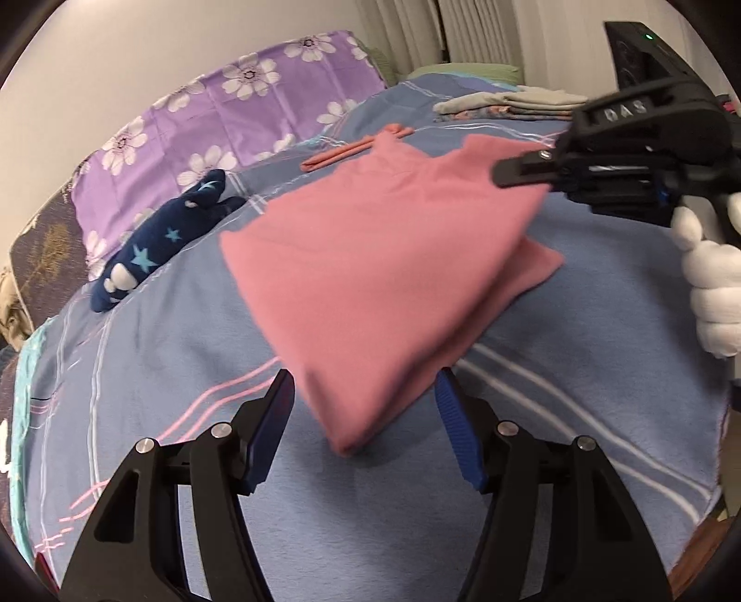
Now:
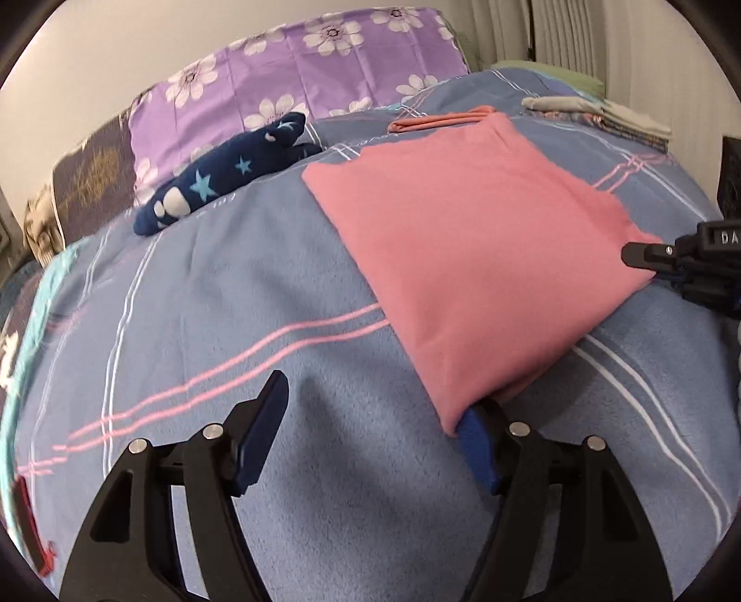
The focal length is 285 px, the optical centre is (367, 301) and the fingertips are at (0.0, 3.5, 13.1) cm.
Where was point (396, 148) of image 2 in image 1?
[298, 195]
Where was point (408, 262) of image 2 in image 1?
[303, 309]
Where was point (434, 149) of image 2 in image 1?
[332, 188]
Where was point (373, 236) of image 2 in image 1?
[274, 291]
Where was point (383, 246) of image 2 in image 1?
[283, 299]
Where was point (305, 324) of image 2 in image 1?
[224, 385]
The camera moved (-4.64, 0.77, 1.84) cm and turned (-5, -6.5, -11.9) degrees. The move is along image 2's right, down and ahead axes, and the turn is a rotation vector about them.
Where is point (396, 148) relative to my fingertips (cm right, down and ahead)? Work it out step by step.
Match in image 1: (298, 195)
Lens distortion: too large to triangulate
Depth ≈ 27.1 cm
Right of the camera ≈ 3.1 cm
Down from the camera ≈ -16.2 cm
From the fingertips = (right, down, depth) − fingertips = (3.1, -16.2, 27.1) − (0.0, 3.5, 13.1) = (3.1, -19.7, 14.0) cm
Is that point where the fingertips would close? no
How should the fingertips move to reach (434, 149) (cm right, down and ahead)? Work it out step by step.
Match in image 1: (332, 188)
Lens distortion: too large to triangulate
Depth ≈ 24.9 cm
Right of the camera ≈ 6.6 cm
Down from the camera ≈ -15.1 cm
From the fingertips = (right, down, depth) − fingertips = (6.6, -15.1, 24.9) − (0.0, 3.5, 13.1) = (6.6, -18.6, 11.8) cm
Is that point where the fingertips would close? no
